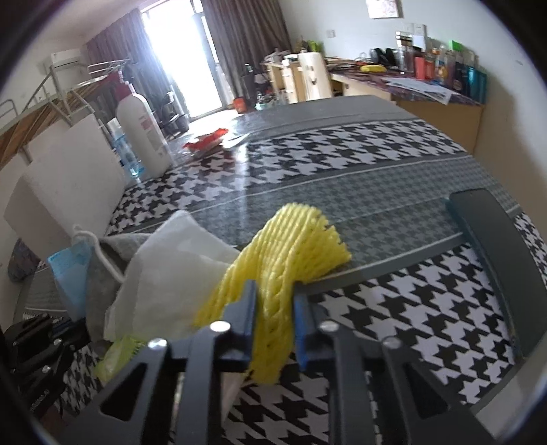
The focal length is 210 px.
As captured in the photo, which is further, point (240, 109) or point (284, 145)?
point (240, 109)

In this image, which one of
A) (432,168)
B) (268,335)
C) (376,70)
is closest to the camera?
(268,335)

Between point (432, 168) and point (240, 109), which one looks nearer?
point (432, 168)

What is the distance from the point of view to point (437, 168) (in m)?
0.181

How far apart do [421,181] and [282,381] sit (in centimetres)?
21.3

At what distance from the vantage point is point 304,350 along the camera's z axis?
2.67 inches

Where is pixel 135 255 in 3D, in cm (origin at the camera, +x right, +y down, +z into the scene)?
(-9.4, 1.5, 12.0)

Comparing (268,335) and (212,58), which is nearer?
(268,335)

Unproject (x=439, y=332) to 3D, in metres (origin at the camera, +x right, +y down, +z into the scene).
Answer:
(0.103, 0.062, 0.089)

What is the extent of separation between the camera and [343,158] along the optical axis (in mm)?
220

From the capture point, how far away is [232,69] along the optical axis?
2580 millimetres

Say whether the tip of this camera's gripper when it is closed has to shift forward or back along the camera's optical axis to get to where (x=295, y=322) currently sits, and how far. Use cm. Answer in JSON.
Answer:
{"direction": "back", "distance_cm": 4.7}

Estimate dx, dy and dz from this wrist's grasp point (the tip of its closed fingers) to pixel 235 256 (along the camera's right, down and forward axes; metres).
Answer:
(-0.029, -0.020, 0.019)

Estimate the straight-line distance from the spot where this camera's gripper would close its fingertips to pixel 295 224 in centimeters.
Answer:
4.4

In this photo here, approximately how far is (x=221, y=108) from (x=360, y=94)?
11.169ft

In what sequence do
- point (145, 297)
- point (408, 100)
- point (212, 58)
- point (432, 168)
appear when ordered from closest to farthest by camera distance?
1. point (145, 297)
2. point (432, 168)
3. point (408, 100)
4. point (212, 58)

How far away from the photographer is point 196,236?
5.69 inches

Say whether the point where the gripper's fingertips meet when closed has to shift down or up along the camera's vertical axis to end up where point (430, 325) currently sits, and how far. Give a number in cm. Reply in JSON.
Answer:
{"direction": "down", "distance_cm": 2.1}

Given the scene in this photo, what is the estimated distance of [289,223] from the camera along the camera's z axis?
0.439 ft

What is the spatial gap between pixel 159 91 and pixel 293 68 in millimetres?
2661

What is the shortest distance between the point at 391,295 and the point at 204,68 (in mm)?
3991

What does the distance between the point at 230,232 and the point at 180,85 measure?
3.955 m

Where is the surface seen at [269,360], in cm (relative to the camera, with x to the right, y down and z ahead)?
(-0.2, 6.5, 9.3)

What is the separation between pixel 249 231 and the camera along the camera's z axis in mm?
175

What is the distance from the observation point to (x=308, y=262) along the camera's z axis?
0.120 m

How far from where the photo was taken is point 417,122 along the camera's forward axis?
26.4 centimetres

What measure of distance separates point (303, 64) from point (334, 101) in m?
0.810
